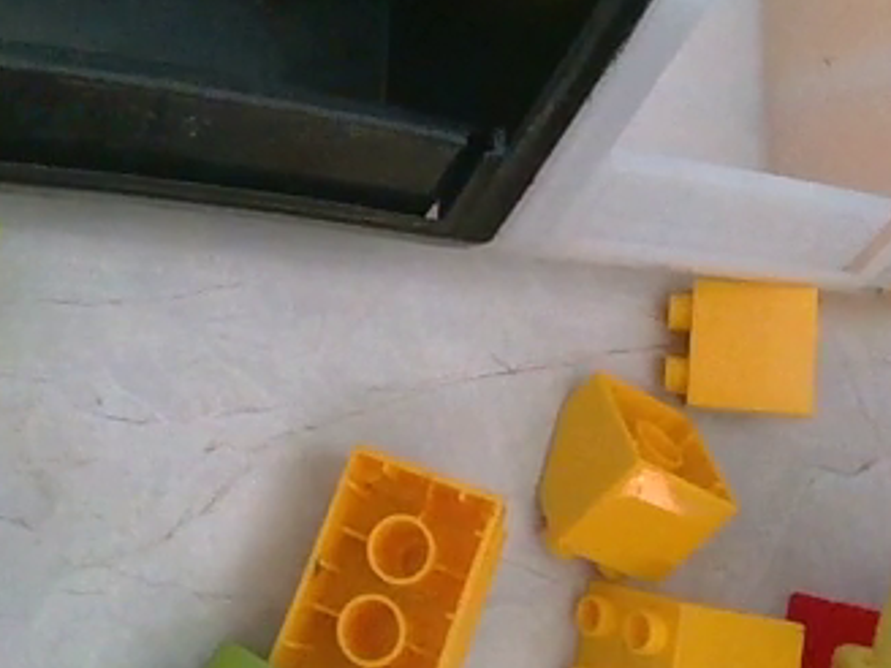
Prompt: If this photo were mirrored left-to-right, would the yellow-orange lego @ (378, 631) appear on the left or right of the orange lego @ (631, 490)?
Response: Right.

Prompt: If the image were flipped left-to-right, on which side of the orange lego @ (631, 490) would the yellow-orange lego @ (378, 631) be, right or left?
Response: Right.

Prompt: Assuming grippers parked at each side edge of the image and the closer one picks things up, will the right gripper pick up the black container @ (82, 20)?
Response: No.

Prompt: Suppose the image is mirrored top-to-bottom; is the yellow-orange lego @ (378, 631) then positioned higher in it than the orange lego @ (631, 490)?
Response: Yes.

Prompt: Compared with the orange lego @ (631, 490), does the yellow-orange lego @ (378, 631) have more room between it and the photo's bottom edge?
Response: No.

